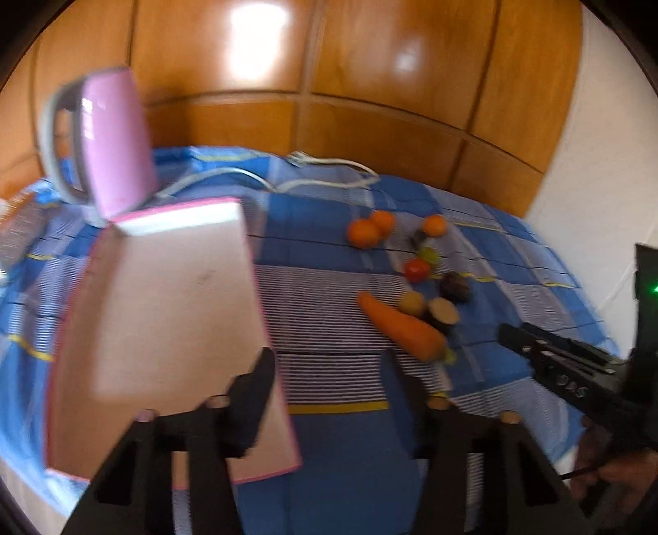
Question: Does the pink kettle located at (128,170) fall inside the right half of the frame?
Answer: no

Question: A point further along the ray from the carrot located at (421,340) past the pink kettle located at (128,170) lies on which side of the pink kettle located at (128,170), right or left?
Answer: left

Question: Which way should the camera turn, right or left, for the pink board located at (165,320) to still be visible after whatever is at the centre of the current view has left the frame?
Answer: left

